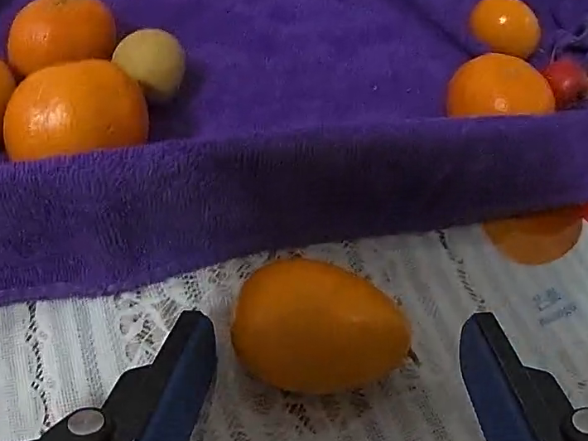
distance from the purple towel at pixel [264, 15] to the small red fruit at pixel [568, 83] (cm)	13
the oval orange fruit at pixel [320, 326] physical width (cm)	4
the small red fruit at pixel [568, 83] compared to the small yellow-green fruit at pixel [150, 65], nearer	small yellow-green fruit
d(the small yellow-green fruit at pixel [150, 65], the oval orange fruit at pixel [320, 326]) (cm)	10
